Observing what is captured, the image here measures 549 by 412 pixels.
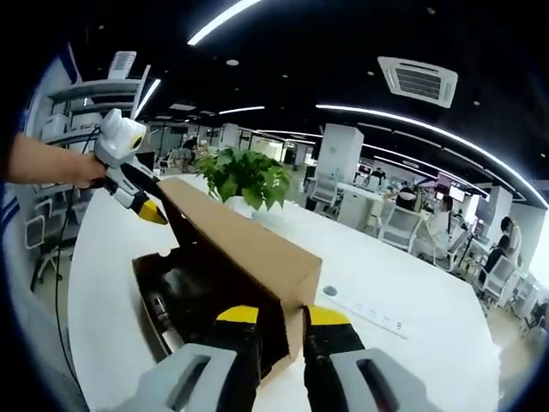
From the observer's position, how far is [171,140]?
5.16 metres

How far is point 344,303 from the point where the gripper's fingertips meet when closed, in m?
0.34

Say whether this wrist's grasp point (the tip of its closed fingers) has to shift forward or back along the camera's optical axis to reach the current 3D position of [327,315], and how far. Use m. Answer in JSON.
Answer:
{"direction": "back", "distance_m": 0.040}

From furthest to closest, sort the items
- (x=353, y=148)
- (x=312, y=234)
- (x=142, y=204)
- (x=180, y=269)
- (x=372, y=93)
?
(x=353, y=148)
(x=372, y=93)
(x=312, y=234)
(x=180, y=269)
(x=142, y=204)

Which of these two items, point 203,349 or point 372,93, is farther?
point 372,93

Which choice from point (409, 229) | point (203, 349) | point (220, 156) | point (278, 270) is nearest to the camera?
point (203, 349)

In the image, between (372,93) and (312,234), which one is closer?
(312,234)

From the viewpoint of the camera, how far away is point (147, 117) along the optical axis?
4292 millimetres

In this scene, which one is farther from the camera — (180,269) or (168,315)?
(180,269)

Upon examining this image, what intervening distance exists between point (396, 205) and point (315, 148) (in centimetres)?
426.5

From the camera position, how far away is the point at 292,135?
5.55 meters

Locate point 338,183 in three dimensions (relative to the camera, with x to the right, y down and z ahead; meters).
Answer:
(1.043, -0.689, 3.218)

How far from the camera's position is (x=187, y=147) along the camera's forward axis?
4.97 meters

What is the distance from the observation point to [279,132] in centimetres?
556.8

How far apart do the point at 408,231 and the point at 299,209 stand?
1.58 meters

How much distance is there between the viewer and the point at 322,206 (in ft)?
11.26

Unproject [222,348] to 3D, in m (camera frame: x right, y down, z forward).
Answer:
(-0.024, 0.052, 0.058)

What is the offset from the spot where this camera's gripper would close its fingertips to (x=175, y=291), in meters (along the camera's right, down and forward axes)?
(-0.197, 0.068, 0.131)

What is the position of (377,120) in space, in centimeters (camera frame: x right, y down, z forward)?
(257.6, -269.1, 386.4)

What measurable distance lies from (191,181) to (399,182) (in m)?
6.24

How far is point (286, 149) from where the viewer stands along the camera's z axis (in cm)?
562.3

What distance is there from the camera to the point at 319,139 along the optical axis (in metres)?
5.31

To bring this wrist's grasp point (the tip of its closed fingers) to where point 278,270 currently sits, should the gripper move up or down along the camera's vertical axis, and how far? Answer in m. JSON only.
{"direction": "up", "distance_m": 0.027}

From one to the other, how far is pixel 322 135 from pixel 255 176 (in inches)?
211.24

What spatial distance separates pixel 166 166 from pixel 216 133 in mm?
2502

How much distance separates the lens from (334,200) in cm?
315.7

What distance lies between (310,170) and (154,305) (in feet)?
17.17
